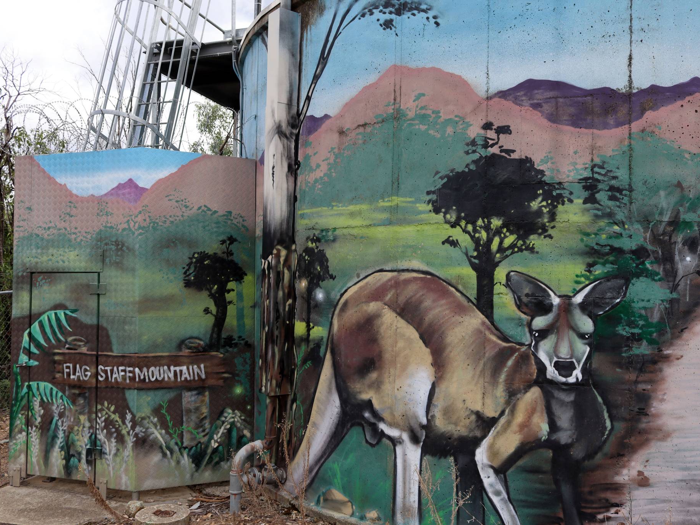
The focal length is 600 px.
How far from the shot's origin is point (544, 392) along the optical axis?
4680 mm

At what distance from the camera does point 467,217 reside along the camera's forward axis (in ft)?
16.5

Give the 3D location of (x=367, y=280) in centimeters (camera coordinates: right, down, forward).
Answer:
(16, 16, 556)

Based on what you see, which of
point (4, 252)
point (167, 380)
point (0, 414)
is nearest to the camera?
point (167, 380)

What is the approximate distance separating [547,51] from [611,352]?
243 cm

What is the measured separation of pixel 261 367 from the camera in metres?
6.59

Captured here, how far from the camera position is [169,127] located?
26.1 ft

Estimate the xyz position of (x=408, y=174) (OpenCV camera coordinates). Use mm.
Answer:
(524, -786, 5347)

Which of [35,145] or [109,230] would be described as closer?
[109,230]

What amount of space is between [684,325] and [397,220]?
243 centimetres

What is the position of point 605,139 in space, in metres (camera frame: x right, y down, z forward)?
(1.97, -0.95, 4.59)

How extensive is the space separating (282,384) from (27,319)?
11.3 feet

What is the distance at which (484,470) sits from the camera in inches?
191

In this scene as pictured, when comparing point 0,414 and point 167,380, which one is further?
point 0,414

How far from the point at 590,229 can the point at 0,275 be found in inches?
507

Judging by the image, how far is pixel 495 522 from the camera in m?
4.79

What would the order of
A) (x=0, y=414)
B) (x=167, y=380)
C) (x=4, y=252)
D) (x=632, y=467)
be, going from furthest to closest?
(x=4, y=252) → (x=0, y=414) → (x=167, y=380) → (x=632, y=467)

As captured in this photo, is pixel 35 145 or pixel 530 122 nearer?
pixel 530 122

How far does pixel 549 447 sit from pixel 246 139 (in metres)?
5.22

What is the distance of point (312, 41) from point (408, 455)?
414 centimetres

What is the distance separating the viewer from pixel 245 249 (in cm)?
741

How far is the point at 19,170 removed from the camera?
7.60 m

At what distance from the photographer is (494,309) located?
16.0ft
